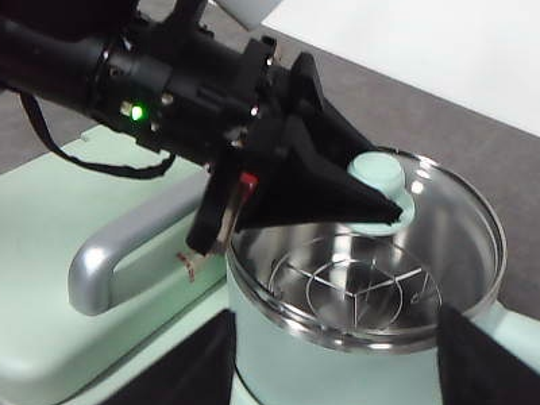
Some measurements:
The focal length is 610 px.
> how much distance between gripper fingers and the steamer at (338, 378)
A. 19.7 centimeters B. 13.6 centimeters
A. 19.7 centimeters
> Determine the left-right offset of the lid at (452, 216) from the fingertips.
A. left 7.3 centimeters B. right 7.3 centimeters
B. right 7.3 centimeters
> how far away is the lid at (452, 216) from the camera in this shot
A. 37.8 centimeters B. 53.7 centimeters
A. 37.8 centimeters
